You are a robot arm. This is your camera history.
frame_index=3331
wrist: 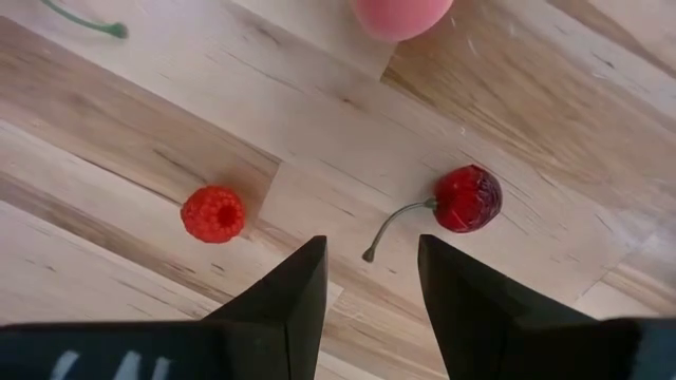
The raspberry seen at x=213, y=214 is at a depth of 12.9 cm.
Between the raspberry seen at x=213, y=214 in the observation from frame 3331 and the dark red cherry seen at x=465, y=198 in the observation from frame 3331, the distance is 9.2 cm.
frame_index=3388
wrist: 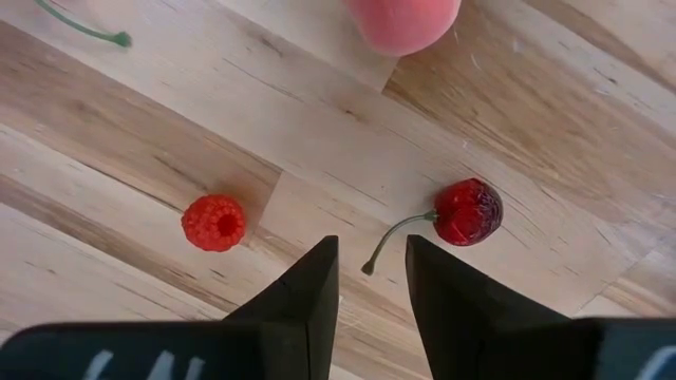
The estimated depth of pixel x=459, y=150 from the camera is 12.4 cm.
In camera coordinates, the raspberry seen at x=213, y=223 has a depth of 12.9 cm.
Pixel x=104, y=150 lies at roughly 14.4 cm from the camera.
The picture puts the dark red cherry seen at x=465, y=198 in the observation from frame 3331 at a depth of 11.8 cm.
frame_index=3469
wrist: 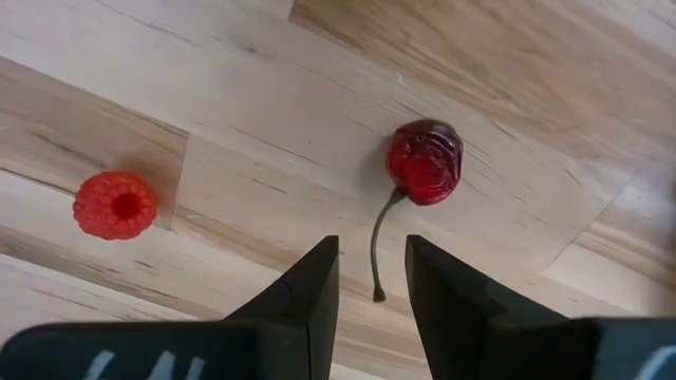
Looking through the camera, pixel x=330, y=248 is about 9.4 cm away.
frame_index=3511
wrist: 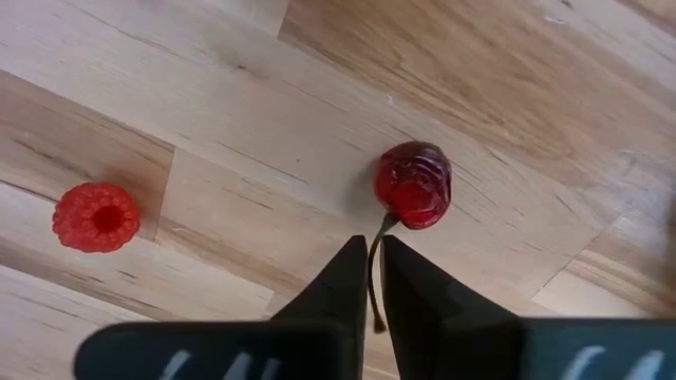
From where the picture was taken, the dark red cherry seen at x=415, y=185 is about 10.0 cm away.
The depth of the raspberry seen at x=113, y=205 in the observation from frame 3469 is 10.6 cm.
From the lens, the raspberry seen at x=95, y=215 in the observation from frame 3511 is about 10.4 cm away.
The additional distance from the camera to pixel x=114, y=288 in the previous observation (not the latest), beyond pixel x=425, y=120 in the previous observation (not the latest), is 4.5 cm.
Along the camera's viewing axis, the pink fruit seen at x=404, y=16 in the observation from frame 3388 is 8.5 cm out.
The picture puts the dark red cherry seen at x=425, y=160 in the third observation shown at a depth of 10.2 cm.
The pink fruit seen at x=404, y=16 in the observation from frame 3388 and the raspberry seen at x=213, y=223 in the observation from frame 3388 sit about 9.6 cm from each other.
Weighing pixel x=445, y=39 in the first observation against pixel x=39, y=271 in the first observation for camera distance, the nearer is pixel x=445, y=39 in the first observation.
